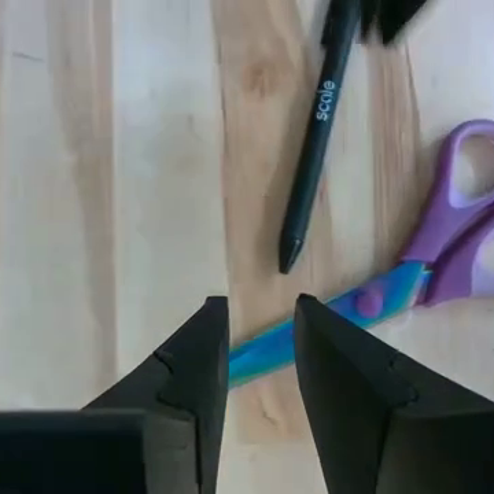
(1) The black pen located at (303, 184) is where the scissors located at (438, 275) has to end up. Which way does it move, left or right?
Options: right | left
Solution: left
(2) If the robot picked up the scissors located at (438, 275) and carried it over to the black pen located at (303, 184), would it move up or down in the image?
Options: down | up
Solution: up
